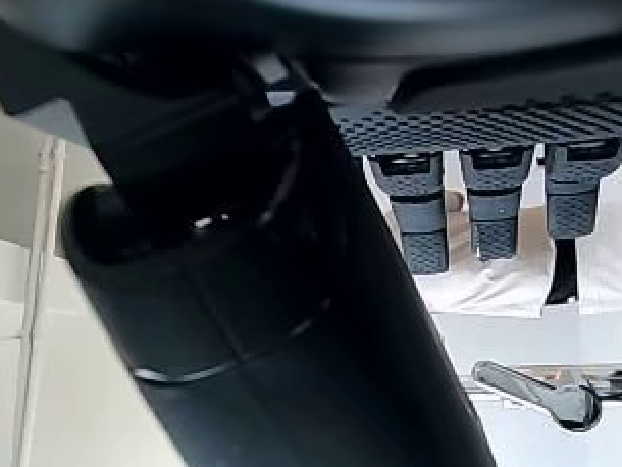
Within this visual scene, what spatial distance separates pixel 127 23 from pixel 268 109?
0.042ft

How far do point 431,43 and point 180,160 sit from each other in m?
0.03

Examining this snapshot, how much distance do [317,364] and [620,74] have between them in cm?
4.1

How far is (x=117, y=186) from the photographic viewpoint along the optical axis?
64mm

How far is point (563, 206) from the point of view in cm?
16.8

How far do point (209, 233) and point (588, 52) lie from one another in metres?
0.04

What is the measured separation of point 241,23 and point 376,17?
0.01 m

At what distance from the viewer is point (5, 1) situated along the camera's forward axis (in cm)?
5.8

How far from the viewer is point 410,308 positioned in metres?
0.07

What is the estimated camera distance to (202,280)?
5.8 cm

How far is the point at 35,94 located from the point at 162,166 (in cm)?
1.2

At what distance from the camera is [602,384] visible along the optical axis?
18.93 inches

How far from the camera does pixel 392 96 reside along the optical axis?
64 mm

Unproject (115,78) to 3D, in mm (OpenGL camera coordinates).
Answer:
(-16, 13, -58)

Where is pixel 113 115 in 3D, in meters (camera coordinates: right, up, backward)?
(-0.017, 0.010, -0.059)

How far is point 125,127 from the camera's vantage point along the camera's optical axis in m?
0.06

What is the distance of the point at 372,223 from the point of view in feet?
0.22

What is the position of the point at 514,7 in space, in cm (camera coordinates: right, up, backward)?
(1.7, 1.8, -5.0)
